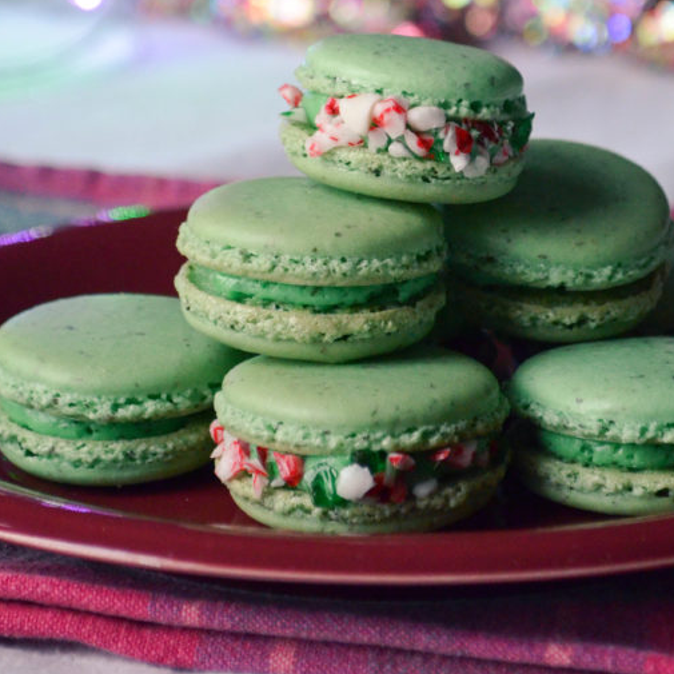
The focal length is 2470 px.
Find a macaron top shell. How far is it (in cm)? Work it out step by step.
Position in the image: (362, 402)
Endpoints: (215, 407), (505, 399)
Apparent span = √((505 - 215)² + (407 - 399)²) = 290 px
True span ≈ 4.5 cm
Depth = focal length · true span / apparent span = 2470 · 4.5 / 290 = 38.3 cm
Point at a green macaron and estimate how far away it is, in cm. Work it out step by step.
Position in the image: (361, 441)
Endpoints: (216, 446), (503, 438)
Apparent span = √((503 - 216)² + (446 - 438)²) = 287 px
True span ≈ 4.4 cm
Depth = focal length · true span / apparent span = 2470 · 4.4 / 287 = 37.9 cm
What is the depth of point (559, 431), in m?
0.394
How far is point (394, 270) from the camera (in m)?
0.398
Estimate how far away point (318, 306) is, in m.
0.401
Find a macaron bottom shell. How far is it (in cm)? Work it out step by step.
Position in the image: (369, 511)
Endpoints: (240, 509), (489, 501)
Apparent span = √((489 - 240)² + (509 - 501)²) = 249 px
True span ≈ 3.8 cm
Depth = focal length · true span / apparent span = 2470 · 3.8 / 249 = 37.7 cm
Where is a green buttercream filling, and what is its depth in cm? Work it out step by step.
Position in the image: (378, 466)
Endpoints: (270, 481), (499, 450)
Apparent span = √((499 - 270)² + (481 - 450)²) = 231 px
True span ≈ 3.5 cm
Depth = focal length · true span / apparent span = 2470 · 3.5 / 231 = 37.4 cm
